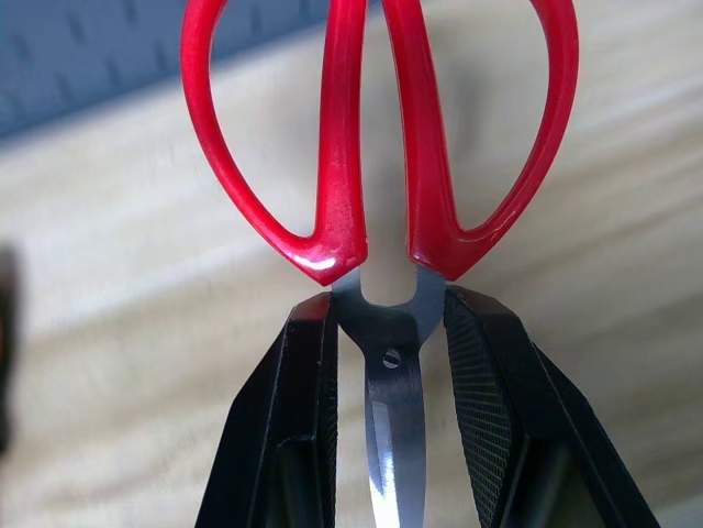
Query: Identify whichever of the spot at pixel column 216, row 345 and the spot at pixel column 309, row 337 lies farther from the camera.
Result: The spot at pixel column 216, row 345
Query: The spot at pixel column 533, row 165 is how far from the camera?
Result: 0.100 m
Query: Compare the spot at pixel column 470, row 463 with the spot at pixel column 170, row 375: which one is closer to the camera?
Result: The spot at pixel column 470, row 463
